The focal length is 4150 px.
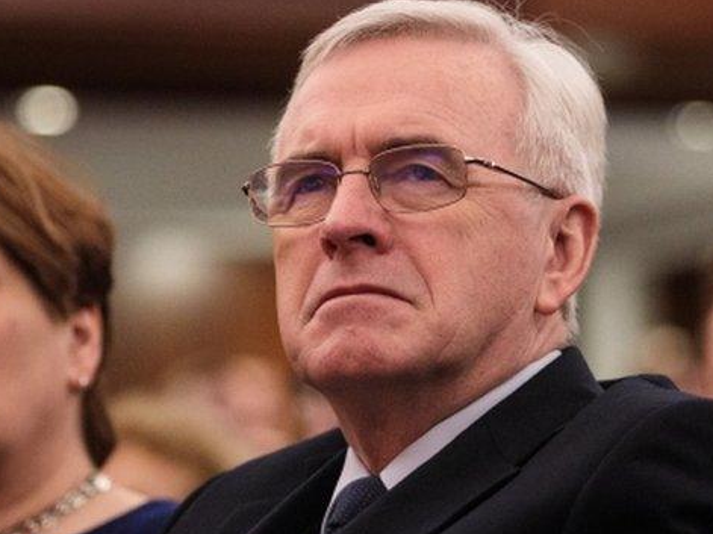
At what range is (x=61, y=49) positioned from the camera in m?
11.7

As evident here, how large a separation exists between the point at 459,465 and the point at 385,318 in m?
0.16

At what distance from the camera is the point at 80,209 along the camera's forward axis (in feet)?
17.5

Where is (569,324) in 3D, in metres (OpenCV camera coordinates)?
(0.23, 0.06, 4.52)

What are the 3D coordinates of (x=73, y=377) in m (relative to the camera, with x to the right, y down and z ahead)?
(-0.36, 0.14, 5.28)

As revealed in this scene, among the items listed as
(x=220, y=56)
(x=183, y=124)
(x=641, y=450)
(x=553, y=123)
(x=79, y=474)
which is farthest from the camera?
(x=183, y=124)

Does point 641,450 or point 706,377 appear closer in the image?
point 641,450

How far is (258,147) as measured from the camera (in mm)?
16388

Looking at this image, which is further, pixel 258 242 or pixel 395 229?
pixel 258 242

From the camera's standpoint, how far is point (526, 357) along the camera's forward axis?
168 inches

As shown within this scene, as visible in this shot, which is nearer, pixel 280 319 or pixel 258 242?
pixel 280 319

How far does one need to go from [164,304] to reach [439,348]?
54.6ft

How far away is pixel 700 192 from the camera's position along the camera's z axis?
67.4ft

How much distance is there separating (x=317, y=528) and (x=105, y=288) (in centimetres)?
109

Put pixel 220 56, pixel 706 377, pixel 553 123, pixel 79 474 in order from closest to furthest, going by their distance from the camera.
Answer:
pixel 553 123 < pixel 79 474 < pixel 706 377 < pixel 220 56

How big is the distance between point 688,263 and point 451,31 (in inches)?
743

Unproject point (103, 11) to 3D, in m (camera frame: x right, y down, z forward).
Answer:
(-0.69, -0.70, 11.37)

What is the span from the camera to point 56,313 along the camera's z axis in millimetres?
5217

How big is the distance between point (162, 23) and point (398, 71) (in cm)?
727

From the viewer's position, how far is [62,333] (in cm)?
524

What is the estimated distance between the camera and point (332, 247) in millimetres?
4150

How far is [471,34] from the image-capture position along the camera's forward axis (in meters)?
4.37

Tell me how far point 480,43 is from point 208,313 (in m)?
16.6
